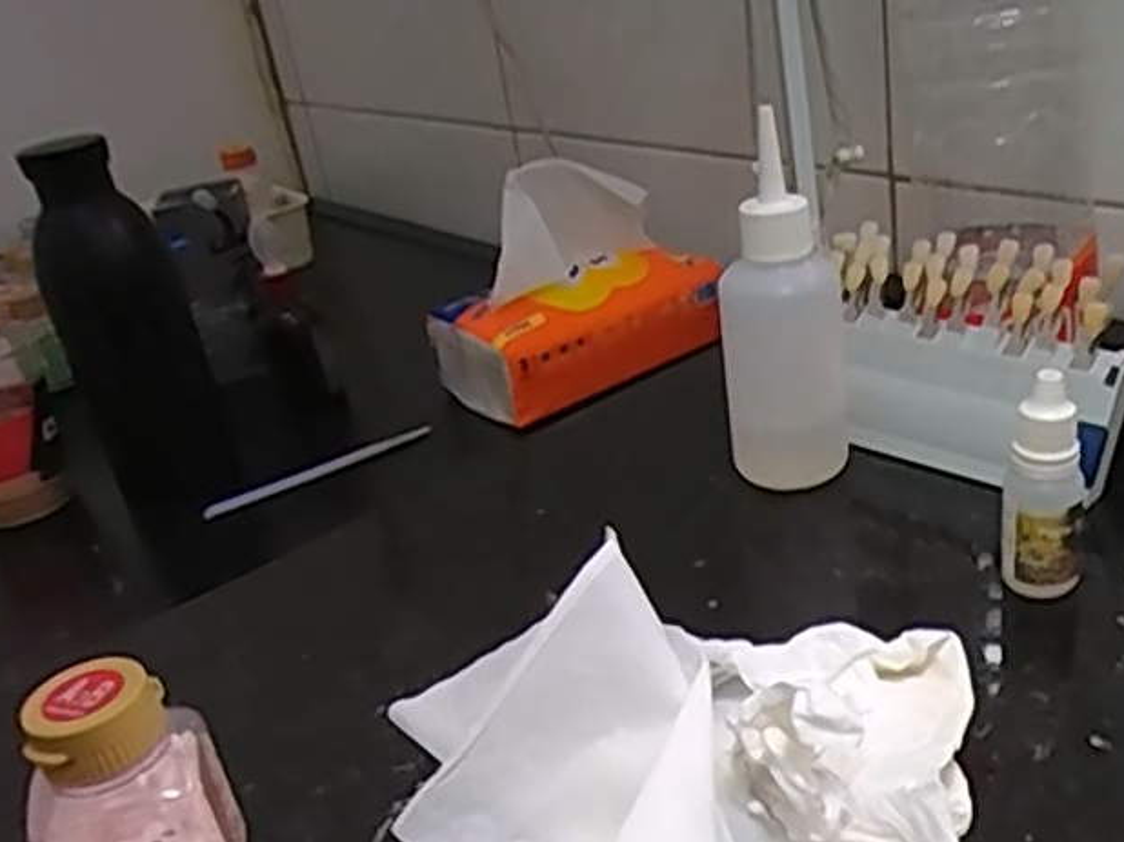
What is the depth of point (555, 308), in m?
0.704
